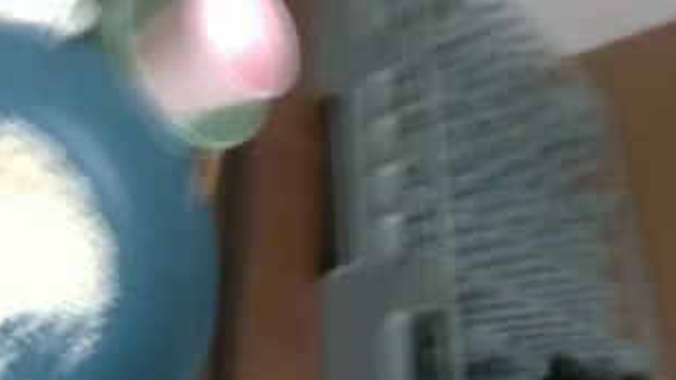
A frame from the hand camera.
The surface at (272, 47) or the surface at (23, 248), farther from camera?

surface at (272, 47)

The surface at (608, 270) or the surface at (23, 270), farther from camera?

surface at (608, 270)

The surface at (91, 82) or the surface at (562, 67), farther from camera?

surface at (562, 67)

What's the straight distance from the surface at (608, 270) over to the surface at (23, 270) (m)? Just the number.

0.743

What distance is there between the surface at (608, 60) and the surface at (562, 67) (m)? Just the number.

0.245

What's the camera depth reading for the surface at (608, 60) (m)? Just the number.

1.110

